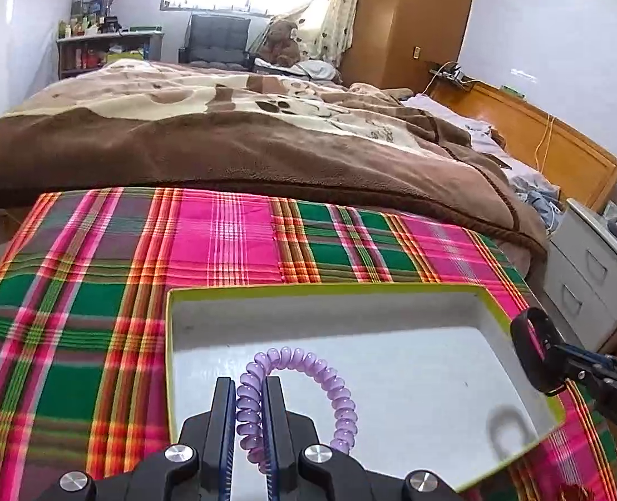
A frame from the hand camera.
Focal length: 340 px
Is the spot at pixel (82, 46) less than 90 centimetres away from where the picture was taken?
No

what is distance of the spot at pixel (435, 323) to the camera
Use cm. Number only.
28.0

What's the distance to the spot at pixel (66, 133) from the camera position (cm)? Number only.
54.0

